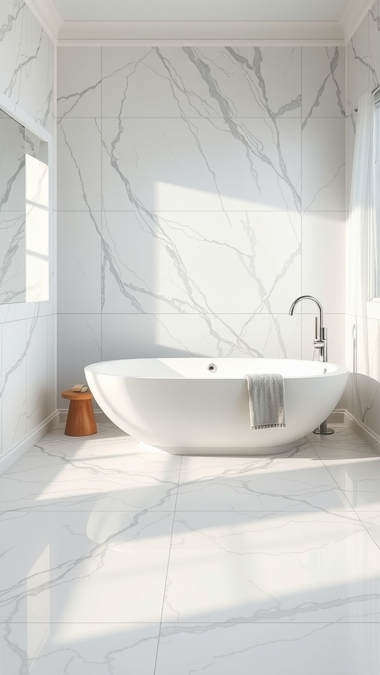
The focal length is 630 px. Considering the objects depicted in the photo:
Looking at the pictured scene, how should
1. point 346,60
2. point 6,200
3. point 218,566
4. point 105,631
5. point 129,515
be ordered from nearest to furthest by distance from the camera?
point 105,631 < point 218,566 < point 129,515 < point 6,200 < point 346,60

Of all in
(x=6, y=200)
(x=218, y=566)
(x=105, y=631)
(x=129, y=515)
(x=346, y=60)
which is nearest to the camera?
(x=105, y=631)

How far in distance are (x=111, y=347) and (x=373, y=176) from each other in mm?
2119

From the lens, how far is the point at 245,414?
11.4ft

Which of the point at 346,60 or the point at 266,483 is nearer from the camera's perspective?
the point at 266,483

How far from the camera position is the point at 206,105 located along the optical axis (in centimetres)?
450

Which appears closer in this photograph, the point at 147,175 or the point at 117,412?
the point at 117,412

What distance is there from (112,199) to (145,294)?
719 mm

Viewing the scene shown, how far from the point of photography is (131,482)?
318 centimetres

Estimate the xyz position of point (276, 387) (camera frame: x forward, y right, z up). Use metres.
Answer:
(3.42, 0.46, -0.27)

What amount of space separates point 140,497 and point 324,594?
1.17m

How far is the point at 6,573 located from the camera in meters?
2.13

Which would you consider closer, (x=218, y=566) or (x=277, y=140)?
(x=218, y=566)

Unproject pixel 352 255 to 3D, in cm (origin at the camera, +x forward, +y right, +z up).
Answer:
(416, 107, 54)

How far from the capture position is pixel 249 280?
455 centimetres

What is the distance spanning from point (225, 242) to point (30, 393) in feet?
5.67

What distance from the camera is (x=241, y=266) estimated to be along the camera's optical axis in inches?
179

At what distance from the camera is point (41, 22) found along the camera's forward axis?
162 inches

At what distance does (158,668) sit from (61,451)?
2.35 m

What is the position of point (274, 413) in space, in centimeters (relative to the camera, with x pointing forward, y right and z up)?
(342, 45, -41)

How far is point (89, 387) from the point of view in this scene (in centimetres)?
408

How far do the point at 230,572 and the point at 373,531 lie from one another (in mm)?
686

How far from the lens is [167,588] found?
6.57 feet
